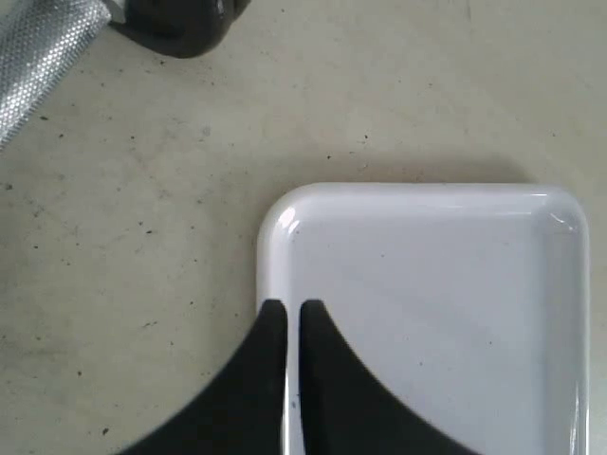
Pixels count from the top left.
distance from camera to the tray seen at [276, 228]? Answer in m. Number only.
0.217
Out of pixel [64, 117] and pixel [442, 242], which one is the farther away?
pixel [442, 242]
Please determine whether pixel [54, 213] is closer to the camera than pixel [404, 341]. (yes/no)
yes
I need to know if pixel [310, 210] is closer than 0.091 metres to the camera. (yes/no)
no
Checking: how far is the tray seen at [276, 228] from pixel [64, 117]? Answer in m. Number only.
0.102
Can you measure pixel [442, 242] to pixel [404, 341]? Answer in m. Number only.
0.056
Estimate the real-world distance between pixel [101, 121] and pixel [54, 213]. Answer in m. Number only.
0.043
